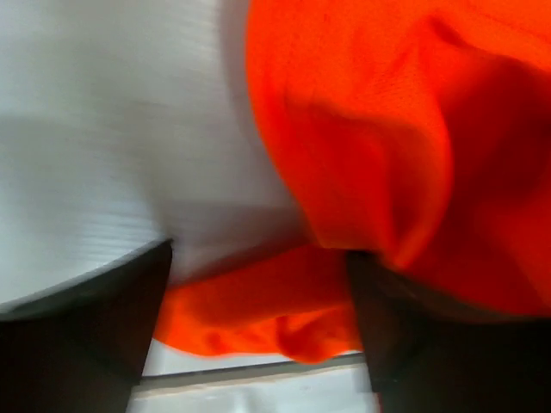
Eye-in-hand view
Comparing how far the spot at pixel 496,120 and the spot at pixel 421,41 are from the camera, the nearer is the spot at pixel 421,41.
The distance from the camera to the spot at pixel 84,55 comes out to 8.7 cm.
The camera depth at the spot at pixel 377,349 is 9.3 cm.
